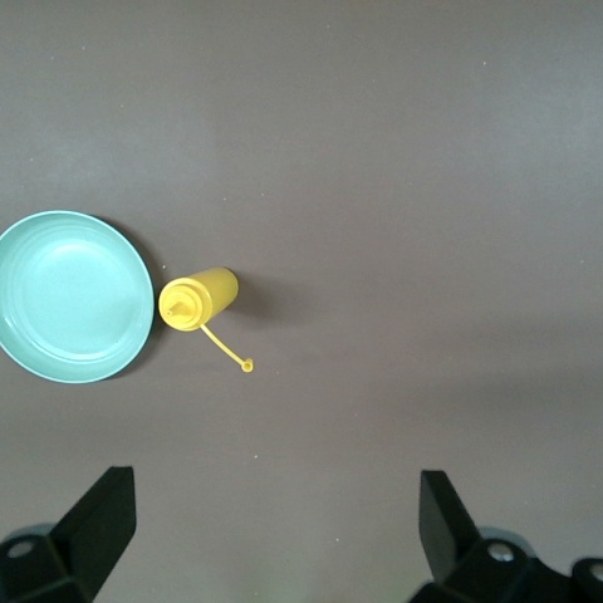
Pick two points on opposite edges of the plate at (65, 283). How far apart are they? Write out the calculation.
Real span ≈ 19.7 cm
Opposite edges: (67, 211), (67, 382)
Apparent span = 382 - 211 = 171 px
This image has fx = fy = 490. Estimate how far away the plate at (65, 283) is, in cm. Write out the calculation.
Depth = focal length * real span / apparent span = 490 * 19.7 / 171 = 56.5 cm
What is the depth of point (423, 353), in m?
0.57
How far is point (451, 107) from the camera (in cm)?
52.5
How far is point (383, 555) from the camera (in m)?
0.62
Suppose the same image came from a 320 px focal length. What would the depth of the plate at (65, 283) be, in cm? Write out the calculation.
Depth = focal length * real span / apparent span = 320 * 19.7 / 171 = 36.9 cm
